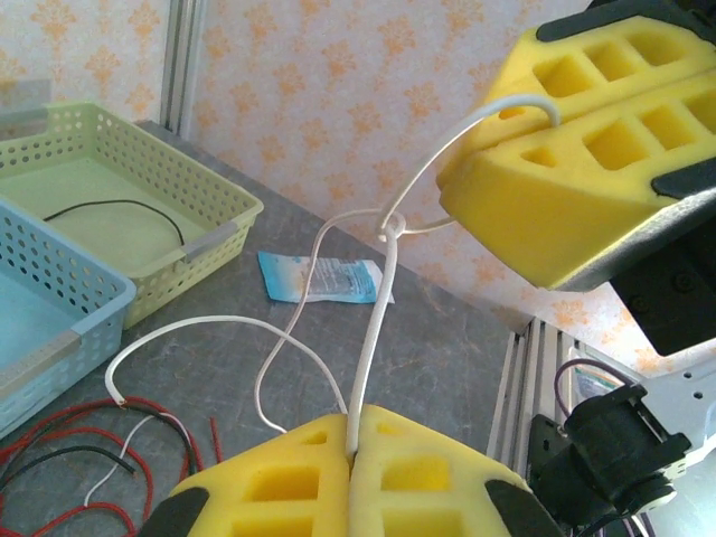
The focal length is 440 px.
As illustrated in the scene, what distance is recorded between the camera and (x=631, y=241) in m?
0.090

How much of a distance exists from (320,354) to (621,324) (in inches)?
18.77

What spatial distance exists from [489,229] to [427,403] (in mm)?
434

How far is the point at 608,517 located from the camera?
0.393m

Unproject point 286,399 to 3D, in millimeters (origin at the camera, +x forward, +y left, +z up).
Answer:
(433, 65, -128)

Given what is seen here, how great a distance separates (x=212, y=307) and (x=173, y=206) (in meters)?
0.180

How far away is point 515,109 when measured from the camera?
0.290ft

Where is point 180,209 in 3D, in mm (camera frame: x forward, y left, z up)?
(586, 230, 80)

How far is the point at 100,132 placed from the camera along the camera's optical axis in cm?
58.7

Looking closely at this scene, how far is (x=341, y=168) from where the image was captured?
2.413ft

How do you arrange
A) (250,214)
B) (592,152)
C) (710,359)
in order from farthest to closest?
(250,214)
(710,359)
(592,152)

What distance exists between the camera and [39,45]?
0.549 meters

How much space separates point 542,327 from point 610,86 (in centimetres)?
66.8

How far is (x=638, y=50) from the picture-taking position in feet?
0.327

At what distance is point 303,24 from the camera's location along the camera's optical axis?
2.149 ft

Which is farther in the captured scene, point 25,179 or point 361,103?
point 361,103

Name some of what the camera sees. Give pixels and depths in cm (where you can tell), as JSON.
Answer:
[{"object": "thin white flexible cable", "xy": [380, 301]}, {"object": "small light-blue plastic packet", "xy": [326, 279], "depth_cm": 58.2}, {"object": "pale blue perforated plastic basket", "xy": [46, 324], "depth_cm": 39.8}]

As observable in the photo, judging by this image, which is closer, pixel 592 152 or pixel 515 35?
pixel 592 152
